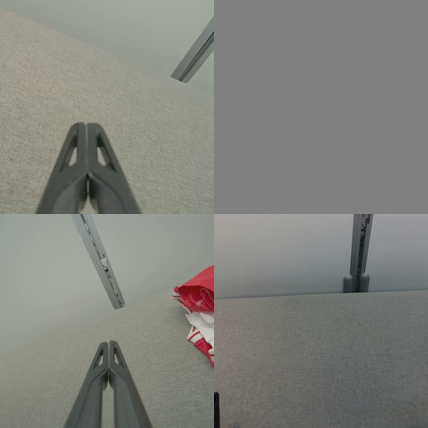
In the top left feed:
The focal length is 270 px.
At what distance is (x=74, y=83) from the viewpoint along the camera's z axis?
1.124ft

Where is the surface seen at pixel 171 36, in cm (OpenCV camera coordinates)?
(18.7, -20.5, 77.3)

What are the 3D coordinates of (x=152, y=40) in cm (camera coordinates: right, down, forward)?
(13.2, -19.3, 78.1)

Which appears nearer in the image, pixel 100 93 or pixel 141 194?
pixel 141 194

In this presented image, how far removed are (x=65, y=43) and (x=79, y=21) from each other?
1.122 ft

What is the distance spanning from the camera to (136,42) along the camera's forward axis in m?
0.784

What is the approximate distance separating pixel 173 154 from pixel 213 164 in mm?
60

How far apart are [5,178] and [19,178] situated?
0.011 meters

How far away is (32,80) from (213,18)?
24.07 inches

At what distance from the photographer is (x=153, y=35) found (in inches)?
30.36

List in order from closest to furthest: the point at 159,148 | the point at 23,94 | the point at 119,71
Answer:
the point at 23,94 < the point at 159,148 < the point at 119,71

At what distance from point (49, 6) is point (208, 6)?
0.432m

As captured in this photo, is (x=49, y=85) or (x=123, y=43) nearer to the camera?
(x=49, y=85)

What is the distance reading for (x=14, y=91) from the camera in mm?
284

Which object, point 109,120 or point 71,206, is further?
point 109,120

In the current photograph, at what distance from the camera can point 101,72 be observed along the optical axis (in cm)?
39.9

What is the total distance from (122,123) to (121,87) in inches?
3.29

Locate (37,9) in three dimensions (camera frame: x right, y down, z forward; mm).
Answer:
(-193, -272, 730)

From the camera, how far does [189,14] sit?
28.91 inches

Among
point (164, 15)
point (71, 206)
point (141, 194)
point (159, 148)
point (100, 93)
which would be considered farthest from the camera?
point (164, 15)

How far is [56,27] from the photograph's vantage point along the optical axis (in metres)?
0.760

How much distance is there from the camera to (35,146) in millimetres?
241

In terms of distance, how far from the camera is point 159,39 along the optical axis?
77.7 centimetres
